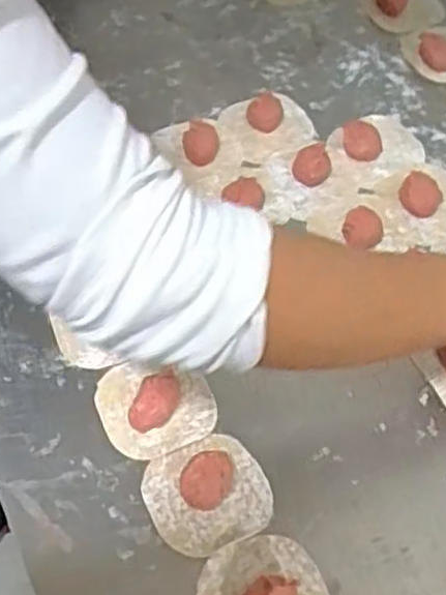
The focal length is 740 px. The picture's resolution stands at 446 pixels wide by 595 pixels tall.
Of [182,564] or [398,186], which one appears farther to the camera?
[398,186]

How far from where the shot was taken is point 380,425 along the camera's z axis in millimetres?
524

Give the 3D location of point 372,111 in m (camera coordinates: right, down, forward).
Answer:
(0.137, -0.171, 0.692)

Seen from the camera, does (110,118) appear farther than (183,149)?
No

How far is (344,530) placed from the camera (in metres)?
0.482

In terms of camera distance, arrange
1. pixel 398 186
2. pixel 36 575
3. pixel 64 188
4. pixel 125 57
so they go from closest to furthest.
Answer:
1. pixel 64 188
2. pixel 36 575
3. pixel 398 186
4. pixel 125 57

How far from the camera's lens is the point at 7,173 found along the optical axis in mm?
300

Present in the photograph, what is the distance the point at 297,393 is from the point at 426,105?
0.329 metres

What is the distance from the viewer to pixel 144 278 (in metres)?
0.327

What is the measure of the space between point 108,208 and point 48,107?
4.8cm

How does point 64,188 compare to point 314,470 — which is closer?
point 64,188

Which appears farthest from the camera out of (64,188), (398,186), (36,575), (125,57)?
(125,57)

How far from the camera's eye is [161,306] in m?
0.334

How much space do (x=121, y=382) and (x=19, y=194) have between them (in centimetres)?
25.3

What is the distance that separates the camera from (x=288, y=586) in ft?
1.441

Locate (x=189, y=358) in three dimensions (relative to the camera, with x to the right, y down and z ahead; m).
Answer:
(-0.016, 0.029, 0.358)

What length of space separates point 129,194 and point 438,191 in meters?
0.390

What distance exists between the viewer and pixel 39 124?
0.965 feet

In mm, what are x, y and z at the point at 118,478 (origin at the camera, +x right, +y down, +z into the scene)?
(-70, 121, 495)

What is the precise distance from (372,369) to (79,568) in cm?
24.6

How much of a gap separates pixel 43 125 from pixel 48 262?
0.193ft

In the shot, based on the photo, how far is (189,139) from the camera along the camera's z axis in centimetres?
65.6

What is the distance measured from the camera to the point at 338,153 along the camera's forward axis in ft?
2.174
